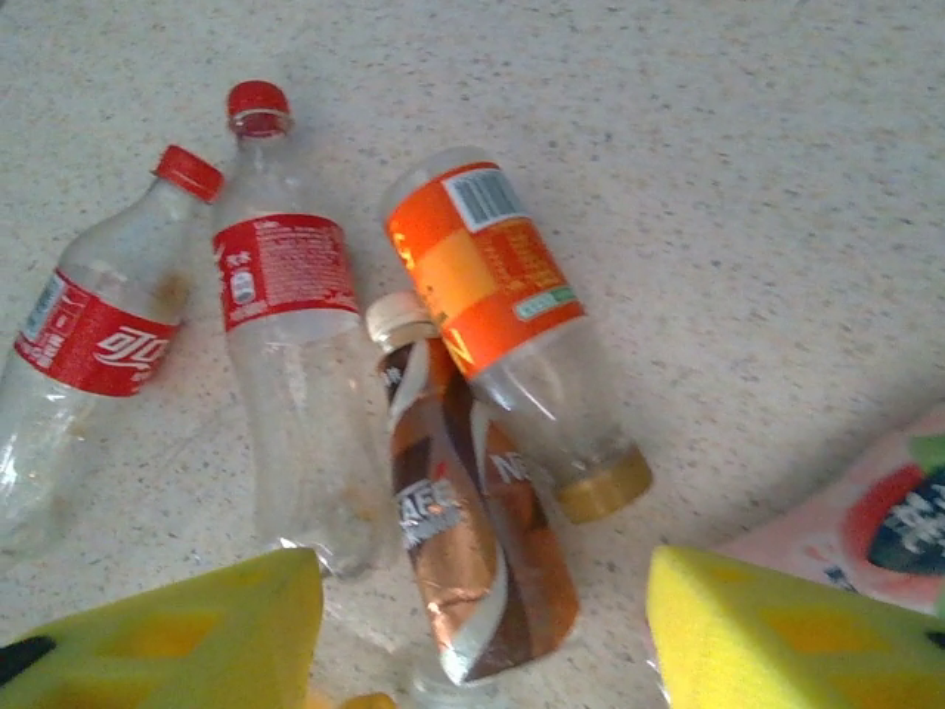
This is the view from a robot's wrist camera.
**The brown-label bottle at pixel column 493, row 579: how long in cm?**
13cm.

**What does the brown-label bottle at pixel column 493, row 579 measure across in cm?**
5cm.

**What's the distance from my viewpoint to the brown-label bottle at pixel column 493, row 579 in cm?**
21cm.

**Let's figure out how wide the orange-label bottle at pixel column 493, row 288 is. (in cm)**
5cm.

